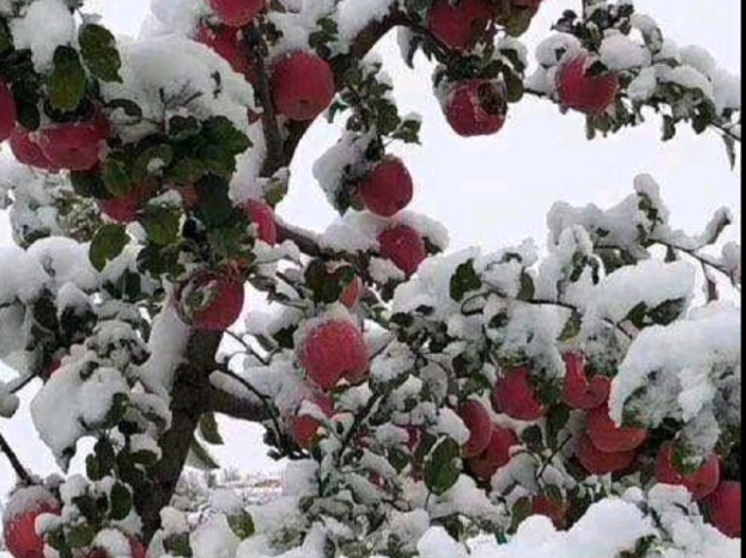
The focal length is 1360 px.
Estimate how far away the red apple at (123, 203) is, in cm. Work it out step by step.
Edges: (102, 213), (154, 191)
Actual span ≈ 6.8 cm
Span in pixels = √((154 - 102)² + (213 - 191)²) = 56 px
Depth = focal length · actual span / span in pixels = 1360 · 6.8 / 56 = 165.1 cm
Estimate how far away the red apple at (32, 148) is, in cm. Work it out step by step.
Edges: (18, 125), (40, 170)
Actual span ≈ 6.0 cm
Span in pixels = √((40 - 18)² + (170 - 125)²) = 50 px
Depth = focal length · actual span / span in pixels = 1360 · 6.0 / 50 = 163.2 cm
